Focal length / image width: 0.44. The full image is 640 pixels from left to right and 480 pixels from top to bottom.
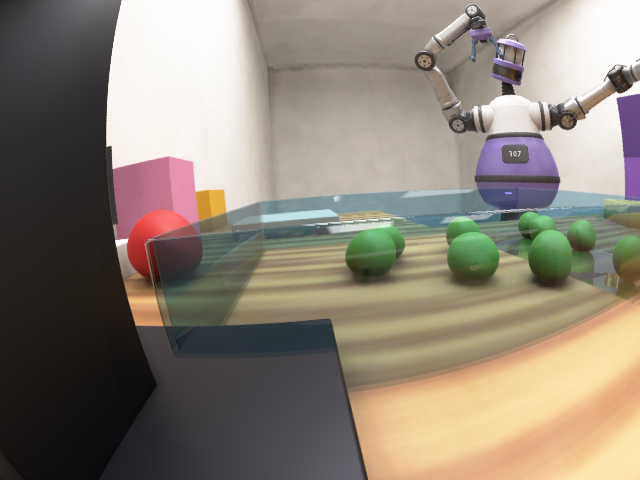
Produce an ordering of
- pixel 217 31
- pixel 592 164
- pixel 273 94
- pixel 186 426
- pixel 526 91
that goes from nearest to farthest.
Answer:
pixel 186 426, pixel 217 31, pixel 592 164, pixel 526 91, pixel 273 94

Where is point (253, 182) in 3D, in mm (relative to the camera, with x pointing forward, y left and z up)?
(2384, 582, 503)

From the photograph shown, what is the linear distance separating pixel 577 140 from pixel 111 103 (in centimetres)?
346.7

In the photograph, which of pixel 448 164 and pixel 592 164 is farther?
pixel 448 164

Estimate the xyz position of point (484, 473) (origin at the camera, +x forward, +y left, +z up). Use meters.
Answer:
(0.060, -0.056, -0.079)

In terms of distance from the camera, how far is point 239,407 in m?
0.081

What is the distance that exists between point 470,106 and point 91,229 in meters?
4.928

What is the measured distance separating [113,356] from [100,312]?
0.015m

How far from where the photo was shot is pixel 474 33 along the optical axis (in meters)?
0.761

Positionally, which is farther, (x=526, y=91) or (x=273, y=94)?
(x=273, y=94)

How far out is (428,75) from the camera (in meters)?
1.033

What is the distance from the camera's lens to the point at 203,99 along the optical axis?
110.1 centimetres

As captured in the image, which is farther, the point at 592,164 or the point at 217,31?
the point at 592,164

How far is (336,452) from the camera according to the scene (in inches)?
2.41

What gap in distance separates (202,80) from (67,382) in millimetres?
1366

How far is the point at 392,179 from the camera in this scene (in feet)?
14.456

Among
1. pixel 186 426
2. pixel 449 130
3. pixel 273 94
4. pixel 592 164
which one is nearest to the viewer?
pixel 186 426

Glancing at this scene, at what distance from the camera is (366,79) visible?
13.375 ft

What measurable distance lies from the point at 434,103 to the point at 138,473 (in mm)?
5228

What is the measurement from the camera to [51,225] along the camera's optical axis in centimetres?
4.9

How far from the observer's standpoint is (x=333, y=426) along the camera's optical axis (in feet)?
0.235

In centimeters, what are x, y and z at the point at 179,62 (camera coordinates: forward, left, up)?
(80.6, 51.9, 65.6)

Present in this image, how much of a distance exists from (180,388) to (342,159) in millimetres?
4435
